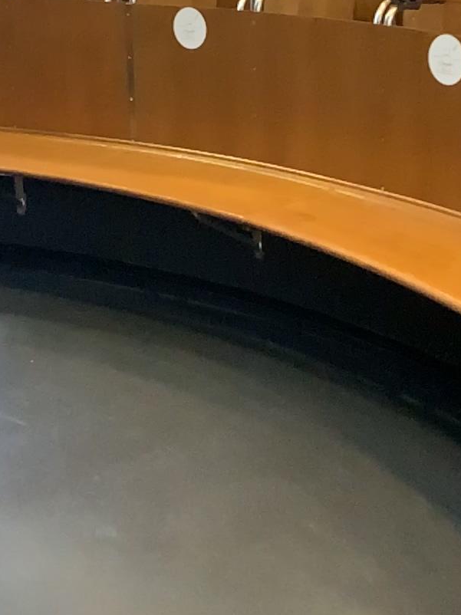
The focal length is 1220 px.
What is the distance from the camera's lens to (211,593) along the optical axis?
8.65 ft

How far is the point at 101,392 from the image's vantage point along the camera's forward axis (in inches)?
140

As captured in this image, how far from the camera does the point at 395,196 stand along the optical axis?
3.53m

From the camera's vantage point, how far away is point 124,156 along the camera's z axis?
13.3 feet

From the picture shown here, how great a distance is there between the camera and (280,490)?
3008 mm

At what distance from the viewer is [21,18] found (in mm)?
4382

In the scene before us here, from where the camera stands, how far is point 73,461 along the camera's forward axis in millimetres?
3179

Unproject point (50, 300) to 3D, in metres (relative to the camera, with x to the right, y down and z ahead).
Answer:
(-0.61, -0.03, 4.23)

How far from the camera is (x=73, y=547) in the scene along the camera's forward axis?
2.81 m

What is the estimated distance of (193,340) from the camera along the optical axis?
12.7 ft

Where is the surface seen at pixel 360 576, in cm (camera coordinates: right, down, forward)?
(27, 56, 267)
